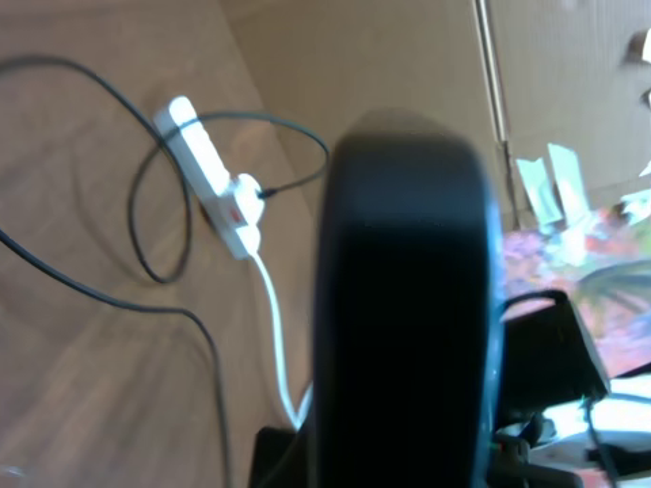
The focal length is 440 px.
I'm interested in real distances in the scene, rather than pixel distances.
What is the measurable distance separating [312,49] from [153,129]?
435 mm

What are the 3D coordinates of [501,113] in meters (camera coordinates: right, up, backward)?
(0.347, 0.258, -0.845)

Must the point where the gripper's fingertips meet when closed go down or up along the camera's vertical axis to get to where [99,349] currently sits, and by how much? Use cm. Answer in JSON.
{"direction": "down", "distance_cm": 4.4}

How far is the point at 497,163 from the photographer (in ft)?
2.948

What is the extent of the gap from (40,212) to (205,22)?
0.501 metres

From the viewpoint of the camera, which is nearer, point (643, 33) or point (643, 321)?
point (643, 33)

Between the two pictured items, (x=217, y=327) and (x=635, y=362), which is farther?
(x=635, y=362)

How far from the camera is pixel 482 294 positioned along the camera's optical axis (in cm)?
4.8

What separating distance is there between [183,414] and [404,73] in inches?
27.09

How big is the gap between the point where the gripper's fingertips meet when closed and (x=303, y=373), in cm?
63.0

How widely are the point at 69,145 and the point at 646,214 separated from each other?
1088mm

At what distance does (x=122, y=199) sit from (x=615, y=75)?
871mm

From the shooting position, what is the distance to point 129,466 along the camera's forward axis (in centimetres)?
33.5

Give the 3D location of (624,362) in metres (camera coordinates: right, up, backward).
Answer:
(0.837, -0.332, -1.165)

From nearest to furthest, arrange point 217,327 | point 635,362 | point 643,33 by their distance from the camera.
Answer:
point 217,327
point 643,33
point 635,362

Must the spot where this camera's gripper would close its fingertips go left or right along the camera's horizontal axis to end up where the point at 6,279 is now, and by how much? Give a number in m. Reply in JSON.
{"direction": "left", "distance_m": 0.203}

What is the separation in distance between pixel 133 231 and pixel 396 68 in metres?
0.600

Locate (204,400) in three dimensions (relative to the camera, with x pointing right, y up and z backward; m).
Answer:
(-0.118, -0.154, -0.441)

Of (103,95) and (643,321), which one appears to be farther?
(643,321)

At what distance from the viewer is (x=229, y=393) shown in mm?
489

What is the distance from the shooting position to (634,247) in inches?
38.62

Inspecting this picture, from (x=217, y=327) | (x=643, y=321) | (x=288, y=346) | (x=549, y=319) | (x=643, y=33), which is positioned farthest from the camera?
(x=643, y=321)

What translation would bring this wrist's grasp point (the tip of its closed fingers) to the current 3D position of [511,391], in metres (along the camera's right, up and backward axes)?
(0.101, -0.051, -0.151)

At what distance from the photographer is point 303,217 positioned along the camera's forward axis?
932mm

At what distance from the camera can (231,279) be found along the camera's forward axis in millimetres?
559

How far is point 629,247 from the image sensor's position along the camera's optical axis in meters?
0.982

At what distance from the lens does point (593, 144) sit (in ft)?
2.829
